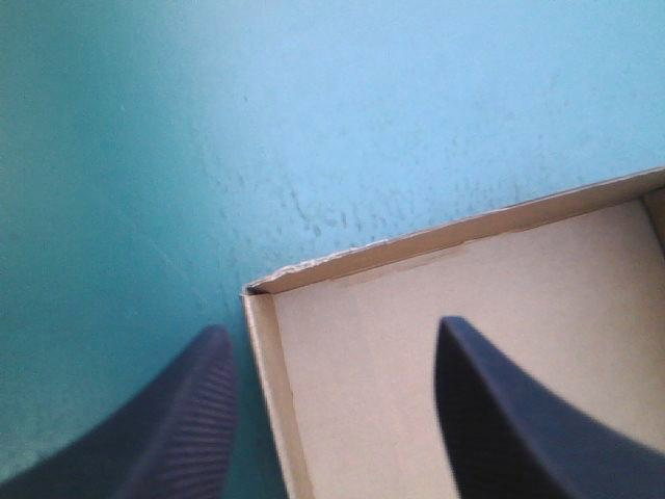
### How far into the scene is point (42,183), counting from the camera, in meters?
Looks like 0.326 m.

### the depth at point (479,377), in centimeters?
Estimated at 8.9 cm.

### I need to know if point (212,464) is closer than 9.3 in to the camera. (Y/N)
Y

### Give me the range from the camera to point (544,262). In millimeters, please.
344 mm, roughly.

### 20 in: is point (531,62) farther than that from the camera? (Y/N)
N

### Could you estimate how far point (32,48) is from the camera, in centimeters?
Approximately 33.7 cm.

